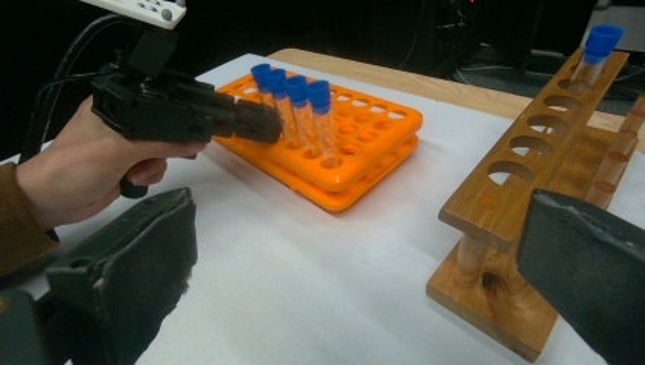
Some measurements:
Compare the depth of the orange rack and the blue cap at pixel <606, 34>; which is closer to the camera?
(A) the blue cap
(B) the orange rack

A

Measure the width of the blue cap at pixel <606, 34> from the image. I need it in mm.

16 mm

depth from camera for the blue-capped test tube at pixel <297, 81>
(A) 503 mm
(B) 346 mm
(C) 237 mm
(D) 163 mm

C

